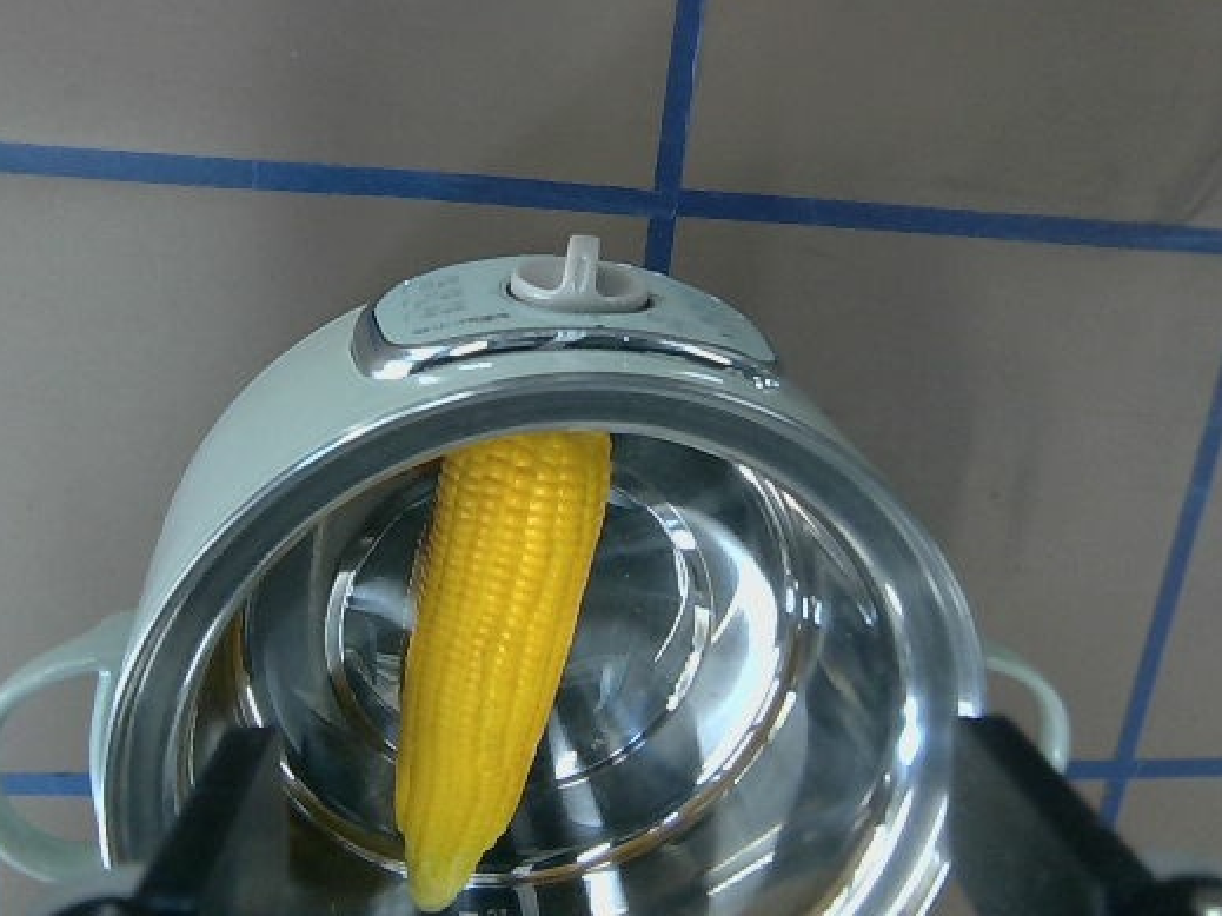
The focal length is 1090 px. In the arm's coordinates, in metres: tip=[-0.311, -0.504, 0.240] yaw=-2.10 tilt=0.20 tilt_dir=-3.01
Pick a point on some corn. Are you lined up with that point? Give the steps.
Corn: at (507, 549)
Going straight down, the gripper lands at: (473, 342)
Gap right in the picture ≈ 0.001 m
Gap up in the picture ≈ -0.038 m
Picture right, in the arm's axes = (cos(yaw), sin(yaw)) = (cos(-2.10), sin(-2.10)) = (-0.505, -0.863)
Picture up, in the arm's axes = (-sin(yaw), cos(yaw)) = (0.863, -0.505)
Move = gap right · picture right + gap up · picture up = 0.001 · (-0.505, -0.863) + (-0.038) · (0.863, -0.505) = (-0.033, 0.018) m
Target = tip + move = (-0.311, -0.504) + (-0.033, 0.018) = (-0.344, -0.486) m
Length of the move = √((-0.033)² + 0.018²) = 0.038 m
Lined up (within 0.02 m)? 0.038 ≥ 0.02, so no
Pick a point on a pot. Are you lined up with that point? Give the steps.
Pot: at (775, 662)
Going straight down, the gripper lands at: (473, 342)
Gap right in the picture ≈ 0.099 m
Gap up in the picture ≈ -0.106 m
Picture right, in the arm's axes = (cos(yaw), sin(yaw)) = (cos(-2.10), sin(-2.10)) = (-0.505, -0.863)
Picture up, in the arm's axes = (-sin(yaw), cos(yaw)) = (0.863, -0.505)
Move = gap right · picture right + gap up · picture up = 0.099 · (-0.505, -0.863) + (-0.106) · (0.863, -0.505) = (-0.141, -0.032) m
Target = tip + move = (-0.311, -0.504) + (-0.141, -0.032) = (-0.452, -0.536) m
Length of the move = √((-0.141)² + (-0.032)²) = 0.145 m
Lined up (within 0.02 m)? 0.145 ≥ 0.02, so no
